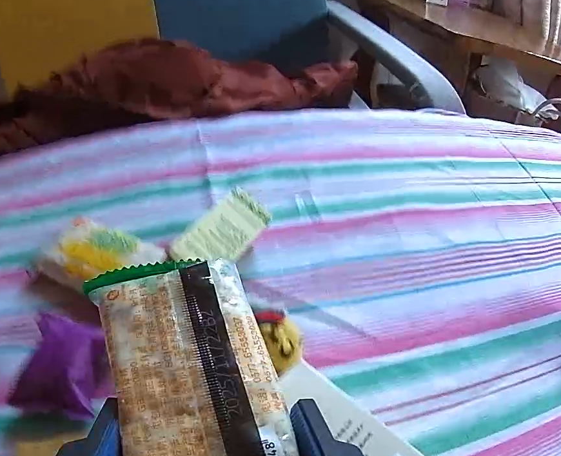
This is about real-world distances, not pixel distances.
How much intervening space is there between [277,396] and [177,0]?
0.851 metres

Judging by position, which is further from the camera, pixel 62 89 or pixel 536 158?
pixel 62 89

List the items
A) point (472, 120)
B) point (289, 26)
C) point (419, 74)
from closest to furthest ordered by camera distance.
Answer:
1. point (472, 120)
2. point (419, 74)
3. point (289, 26)

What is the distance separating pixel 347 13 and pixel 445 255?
742 mm

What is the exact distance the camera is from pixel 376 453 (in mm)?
126

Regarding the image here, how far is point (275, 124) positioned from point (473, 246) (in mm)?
217

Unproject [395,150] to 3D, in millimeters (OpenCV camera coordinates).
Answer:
(111, -76, 366)

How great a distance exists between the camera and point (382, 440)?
0.129m

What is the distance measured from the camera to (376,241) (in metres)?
0.277

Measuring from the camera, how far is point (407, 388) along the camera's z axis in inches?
7.80

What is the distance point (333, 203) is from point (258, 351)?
0.675 ft

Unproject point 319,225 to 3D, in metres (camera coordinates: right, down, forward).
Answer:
(0.028, -0.002, 0.286)

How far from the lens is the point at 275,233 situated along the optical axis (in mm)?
278

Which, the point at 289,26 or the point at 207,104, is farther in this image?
the point at 289,26

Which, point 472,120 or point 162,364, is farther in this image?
point 472,120

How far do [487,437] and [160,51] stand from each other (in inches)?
20.37

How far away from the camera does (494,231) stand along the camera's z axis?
296 millimetres

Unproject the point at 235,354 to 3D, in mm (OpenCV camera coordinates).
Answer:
(-12, 36, 108)

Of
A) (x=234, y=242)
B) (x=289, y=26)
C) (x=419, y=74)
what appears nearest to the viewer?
(x=234, y=242)

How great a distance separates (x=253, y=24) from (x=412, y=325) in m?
0.768

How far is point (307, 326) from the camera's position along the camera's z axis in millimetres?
226

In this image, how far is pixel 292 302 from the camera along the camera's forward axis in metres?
0.237

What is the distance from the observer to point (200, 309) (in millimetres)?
116
